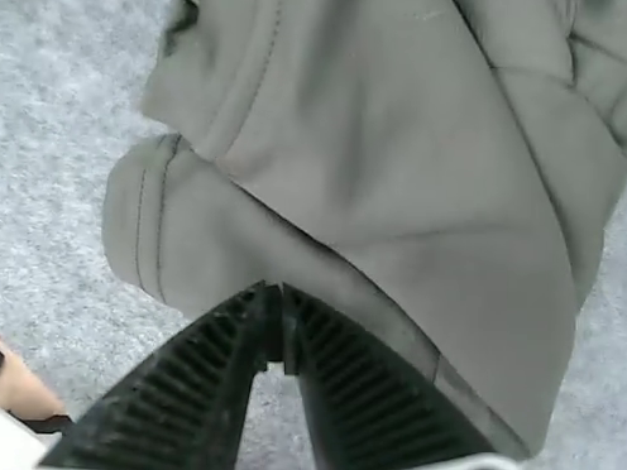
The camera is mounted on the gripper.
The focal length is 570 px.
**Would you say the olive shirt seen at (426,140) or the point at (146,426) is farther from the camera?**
the olive shirt seen at (426,140)

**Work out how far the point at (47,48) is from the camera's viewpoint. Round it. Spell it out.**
nineteen centimetres

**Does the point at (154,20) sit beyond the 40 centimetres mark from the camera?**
no

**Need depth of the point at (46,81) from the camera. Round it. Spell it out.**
nineteen centimetres

